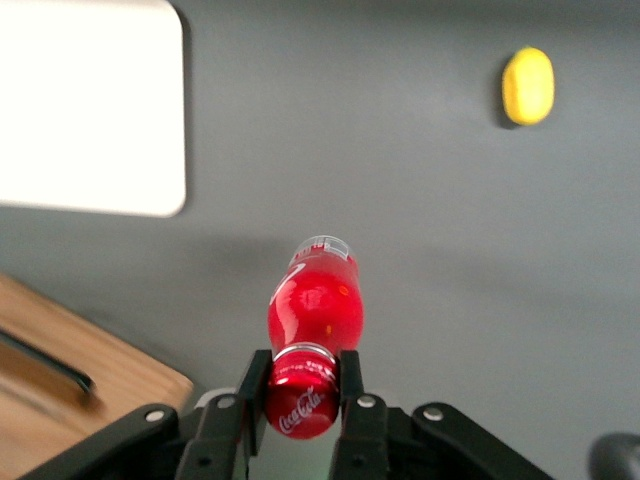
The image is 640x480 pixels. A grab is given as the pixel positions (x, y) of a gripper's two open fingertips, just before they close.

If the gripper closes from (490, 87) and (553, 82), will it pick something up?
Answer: Yes

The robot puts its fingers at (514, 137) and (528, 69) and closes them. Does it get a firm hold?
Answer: No

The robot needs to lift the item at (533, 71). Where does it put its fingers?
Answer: [[489, 91], [554, 88]]

